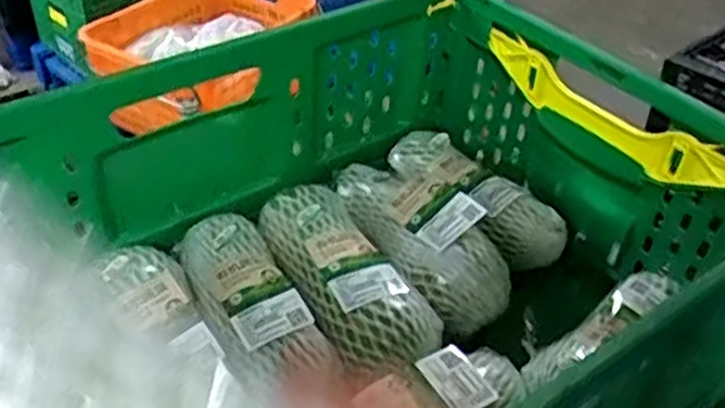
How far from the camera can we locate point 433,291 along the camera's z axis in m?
0.61

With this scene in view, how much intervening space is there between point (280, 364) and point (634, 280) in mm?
290

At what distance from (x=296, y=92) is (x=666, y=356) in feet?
1.19

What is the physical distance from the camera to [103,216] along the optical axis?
595 millimetres

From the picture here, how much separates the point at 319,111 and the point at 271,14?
1.47 metres

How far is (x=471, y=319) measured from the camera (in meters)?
0.61

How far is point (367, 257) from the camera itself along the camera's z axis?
60.6cm

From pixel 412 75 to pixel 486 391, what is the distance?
1.119ft

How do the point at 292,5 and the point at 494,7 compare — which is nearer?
the point at 494,7

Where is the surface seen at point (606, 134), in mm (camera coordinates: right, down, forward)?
(205, -59, 639)

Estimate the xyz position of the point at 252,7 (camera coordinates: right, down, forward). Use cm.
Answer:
(-30.2, -54.0, 208.1)

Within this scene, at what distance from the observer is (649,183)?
0.63 metres

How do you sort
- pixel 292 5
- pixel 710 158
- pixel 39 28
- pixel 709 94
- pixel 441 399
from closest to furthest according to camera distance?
pixel 441 399 < pixel 710 158 < pixel 709 94 < pixel 292 5 < pixel 39 28

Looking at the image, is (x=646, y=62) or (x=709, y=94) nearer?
(x=709, y=94)

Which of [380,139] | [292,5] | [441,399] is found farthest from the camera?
[292,5]

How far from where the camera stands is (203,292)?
58.8 cm

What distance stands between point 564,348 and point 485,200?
0.590ft

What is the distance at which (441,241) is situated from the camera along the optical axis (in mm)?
622

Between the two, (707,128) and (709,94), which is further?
(709,94)

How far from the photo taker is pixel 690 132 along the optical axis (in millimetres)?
584

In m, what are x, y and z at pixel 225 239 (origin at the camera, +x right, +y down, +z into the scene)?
(-0.112, 0.029, 0.618)

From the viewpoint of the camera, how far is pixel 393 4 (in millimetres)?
666

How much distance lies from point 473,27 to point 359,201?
7.61 inches
